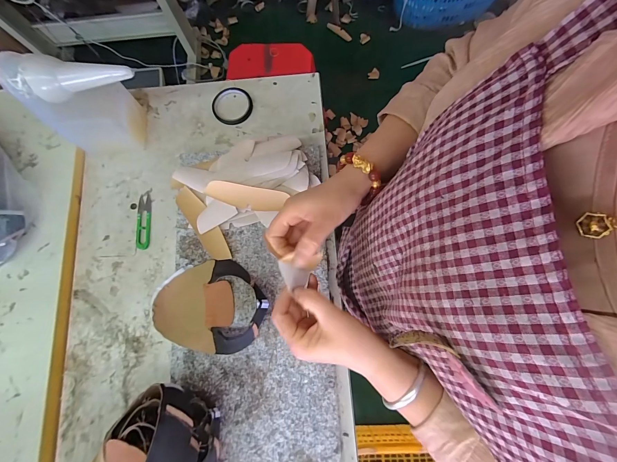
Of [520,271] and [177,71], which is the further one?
[177,71]

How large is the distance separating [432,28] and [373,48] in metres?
0.318

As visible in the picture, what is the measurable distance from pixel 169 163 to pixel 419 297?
23.85 inches

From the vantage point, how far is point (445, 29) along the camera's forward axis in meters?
1.455

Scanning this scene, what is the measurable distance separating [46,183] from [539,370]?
2.719 ft

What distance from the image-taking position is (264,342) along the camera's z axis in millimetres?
507

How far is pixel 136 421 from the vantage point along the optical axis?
391 millimetres

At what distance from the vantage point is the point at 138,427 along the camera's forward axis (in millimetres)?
394

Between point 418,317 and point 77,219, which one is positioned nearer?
point 418,317

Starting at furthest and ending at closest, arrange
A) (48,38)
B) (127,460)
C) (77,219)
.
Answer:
(48,38), (77,219), (127,460)

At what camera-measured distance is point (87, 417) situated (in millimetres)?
516

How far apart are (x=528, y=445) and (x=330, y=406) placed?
38.3cm

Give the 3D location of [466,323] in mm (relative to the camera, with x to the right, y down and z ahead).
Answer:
(94, 55, 164)

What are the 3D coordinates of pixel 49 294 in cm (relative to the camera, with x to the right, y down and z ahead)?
(-51.1, 12.6, 54.1)

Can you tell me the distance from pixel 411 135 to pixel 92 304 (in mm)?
657

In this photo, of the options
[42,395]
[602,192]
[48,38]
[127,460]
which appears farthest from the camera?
[48,38]

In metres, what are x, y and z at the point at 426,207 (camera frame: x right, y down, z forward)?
(0.085, -0.017, 0.198)

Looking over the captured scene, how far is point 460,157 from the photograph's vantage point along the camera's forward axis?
18.0 cm

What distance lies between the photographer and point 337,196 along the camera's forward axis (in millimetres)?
278

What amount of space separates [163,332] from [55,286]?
257 millimetres

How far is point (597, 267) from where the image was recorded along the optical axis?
0.456 ft

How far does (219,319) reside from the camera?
512 millimetres

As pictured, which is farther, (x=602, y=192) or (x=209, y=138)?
(x=209, y=138)
